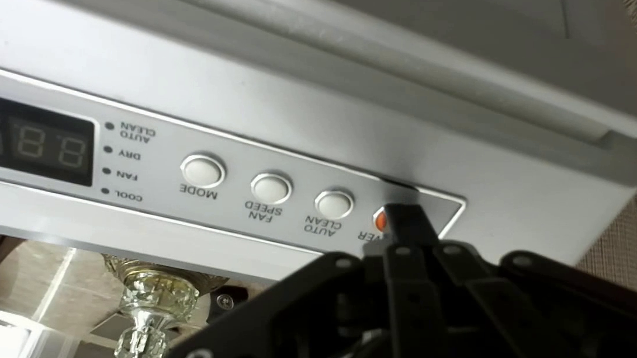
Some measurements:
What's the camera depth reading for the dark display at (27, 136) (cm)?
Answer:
14.6
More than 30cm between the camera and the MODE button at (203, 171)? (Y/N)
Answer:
N.
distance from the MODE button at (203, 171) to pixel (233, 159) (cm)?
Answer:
1.2
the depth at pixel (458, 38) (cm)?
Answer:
14.5
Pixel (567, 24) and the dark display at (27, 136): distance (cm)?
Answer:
20.9
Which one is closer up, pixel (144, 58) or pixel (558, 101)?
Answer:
pixel (144, 58)
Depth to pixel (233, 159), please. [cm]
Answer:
15.4
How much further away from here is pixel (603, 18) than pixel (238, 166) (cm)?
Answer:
2.9
